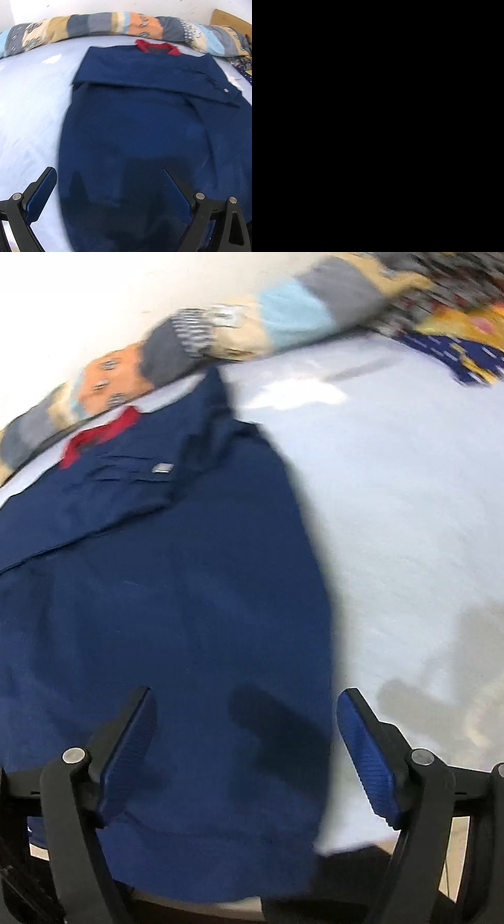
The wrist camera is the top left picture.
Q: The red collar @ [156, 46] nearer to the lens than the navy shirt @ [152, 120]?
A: no
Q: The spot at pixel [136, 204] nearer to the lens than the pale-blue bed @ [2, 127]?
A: yes
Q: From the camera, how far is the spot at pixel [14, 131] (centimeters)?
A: approx. 17.6 cm
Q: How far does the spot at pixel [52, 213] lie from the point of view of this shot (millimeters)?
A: approx. 116 mm
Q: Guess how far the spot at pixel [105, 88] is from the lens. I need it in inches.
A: approx. 9.9 in
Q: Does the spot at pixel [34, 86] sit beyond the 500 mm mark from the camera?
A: no
